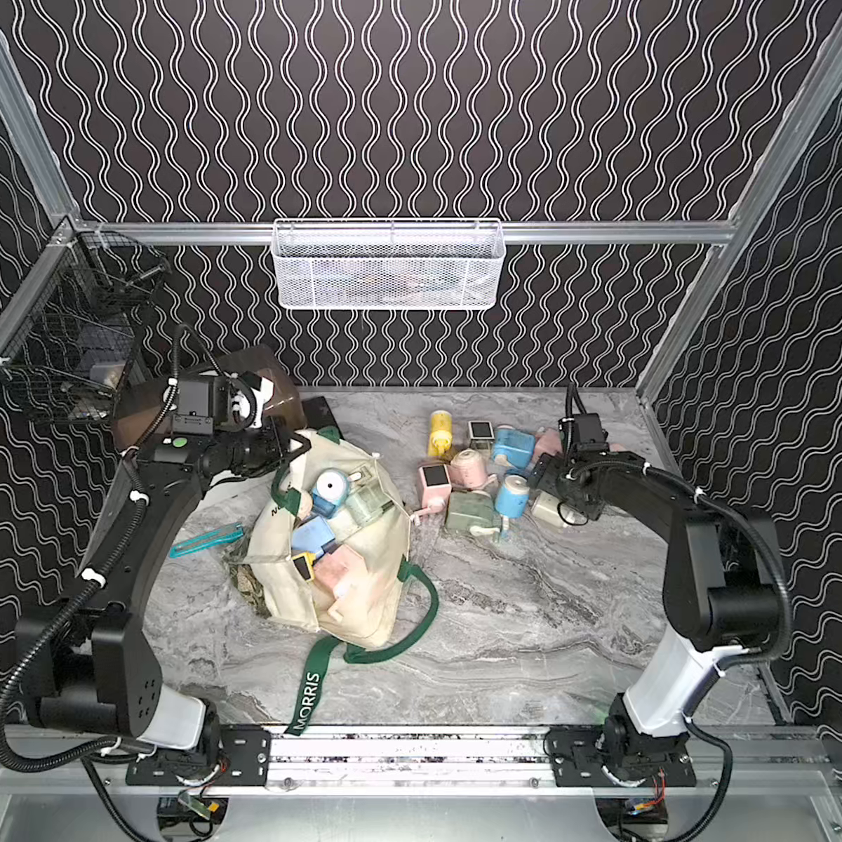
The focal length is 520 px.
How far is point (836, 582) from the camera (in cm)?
74.1
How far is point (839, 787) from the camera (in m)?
0.742
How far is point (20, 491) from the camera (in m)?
0.821
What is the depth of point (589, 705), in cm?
80.6
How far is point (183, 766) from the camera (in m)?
0.695
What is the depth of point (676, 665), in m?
0.567
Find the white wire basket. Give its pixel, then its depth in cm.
(464, 270), 88.3 cm
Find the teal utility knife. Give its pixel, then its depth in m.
(236, 531), 0.981 m
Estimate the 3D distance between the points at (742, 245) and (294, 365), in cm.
91.1
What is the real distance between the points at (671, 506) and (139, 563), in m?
0.549
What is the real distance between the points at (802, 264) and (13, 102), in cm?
122.0
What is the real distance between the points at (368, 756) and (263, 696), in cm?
18.3
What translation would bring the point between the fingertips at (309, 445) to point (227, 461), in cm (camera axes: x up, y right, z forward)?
-2.1, -9.2, -13.3
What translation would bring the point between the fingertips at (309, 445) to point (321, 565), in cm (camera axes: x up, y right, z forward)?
-20.8, 1.1, 8.4
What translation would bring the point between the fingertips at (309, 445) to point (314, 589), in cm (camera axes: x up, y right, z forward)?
-24.6, -0.1, 8.0
